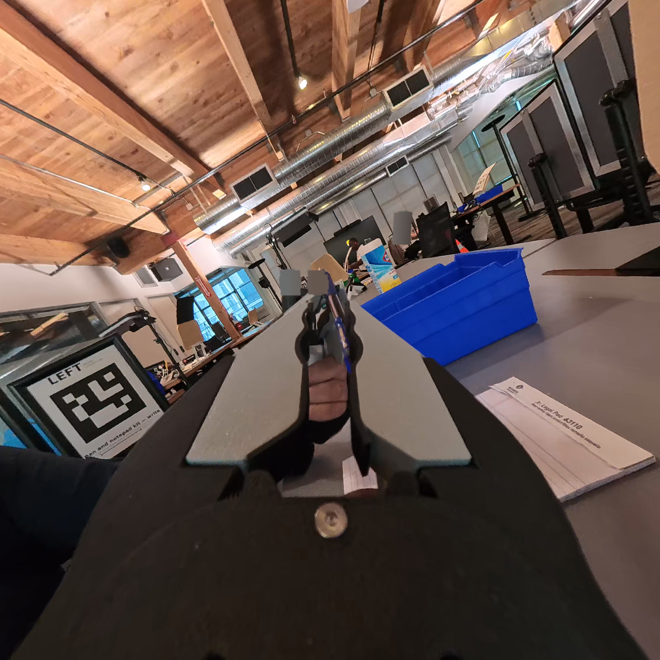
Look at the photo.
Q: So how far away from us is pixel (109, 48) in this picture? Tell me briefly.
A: Relative to the camera, pixel (109, 48) sits at a depth of 2.31 m.
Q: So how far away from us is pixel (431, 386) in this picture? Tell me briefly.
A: Relative to the camera, pixel (431, 386) sits at a depth of 0.08 m.
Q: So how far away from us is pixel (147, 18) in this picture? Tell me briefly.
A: Relative to the camera, pixel (147, 18) sits at a depth of 2.23 m.
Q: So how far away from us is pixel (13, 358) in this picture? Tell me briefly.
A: Relative to the camera, pixel (13, 358) sits at a depth of 3.39 m.
